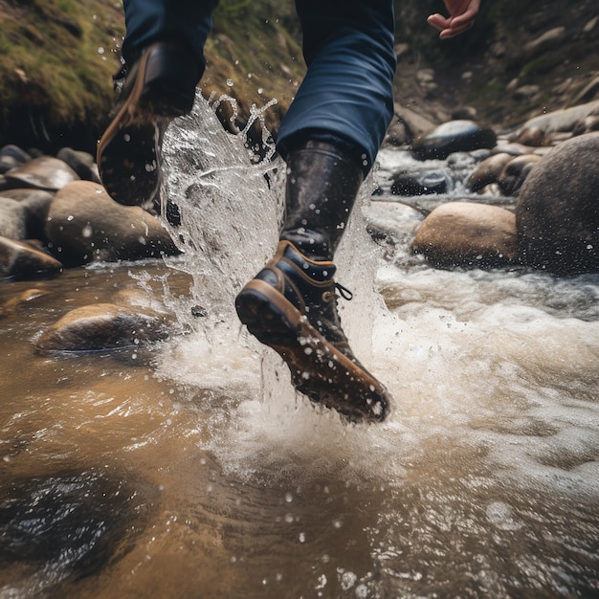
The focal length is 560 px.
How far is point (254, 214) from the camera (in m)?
1.400
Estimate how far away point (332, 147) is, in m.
0.822
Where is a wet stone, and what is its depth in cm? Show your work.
Location: (102, 329)
Endpoints: (38, 339), (164, 322)
Apparent size = √((164 − 38)² + (339 − 322)²) = 127 px
True size ≈ 27.5 cm
Depth = focal length × true size ÷ apparent size = 560 × 27.5 ÷ 127 = 121.3 cm
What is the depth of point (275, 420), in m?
0.926
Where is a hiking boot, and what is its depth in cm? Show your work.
Location: (310, 333)
Endpoints: (266, 266), (367, 421)
Apparent size = √((367 − 266)² + (421 − 266)²) = 185 px
True size ≈ 26.1 cm
Depth = focal length × true size ÷ apparent size = 560 × 26.1 ÷ 185 = 79.0 cm
